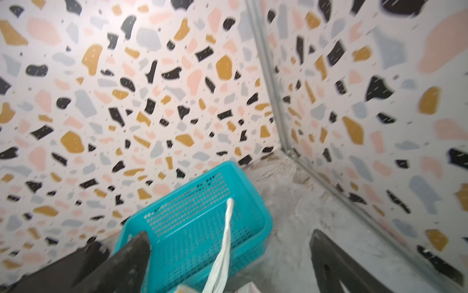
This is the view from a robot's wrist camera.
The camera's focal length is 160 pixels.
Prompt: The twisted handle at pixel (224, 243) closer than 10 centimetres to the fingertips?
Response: no

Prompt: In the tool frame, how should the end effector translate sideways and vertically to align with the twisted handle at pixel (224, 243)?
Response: 1.1 centimetres left; 16.0 centimetres down

